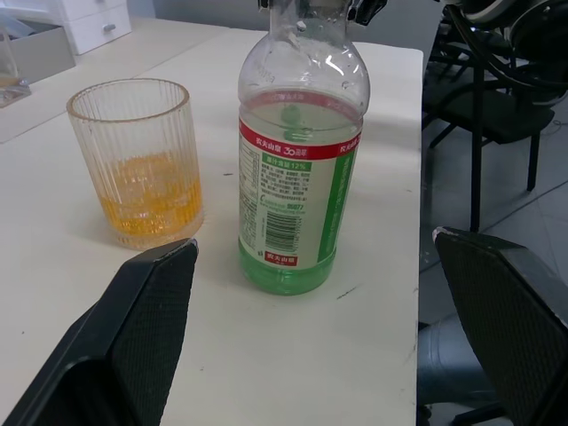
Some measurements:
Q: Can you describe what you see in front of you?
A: A ribbed tumbler holding some yellow-orange liquid and a clear bottle of pale green liquid with a red, white and green label stand on a white table. Two dark gripper fingers reach in from the lower left and right. Beyond the table's right side there is a dark chair on a grey floor.
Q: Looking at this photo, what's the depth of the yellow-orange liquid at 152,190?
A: 8.6in
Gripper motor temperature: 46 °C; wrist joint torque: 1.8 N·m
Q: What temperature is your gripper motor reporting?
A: My gripper motor is reporting 46 °C.
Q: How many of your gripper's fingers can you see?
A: I can see two gripper fingers.
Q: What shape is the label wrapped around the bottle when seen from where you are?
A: It looks roughly rectangular, curving around the bottle.
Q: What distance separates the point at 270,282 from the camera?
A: 8.2in
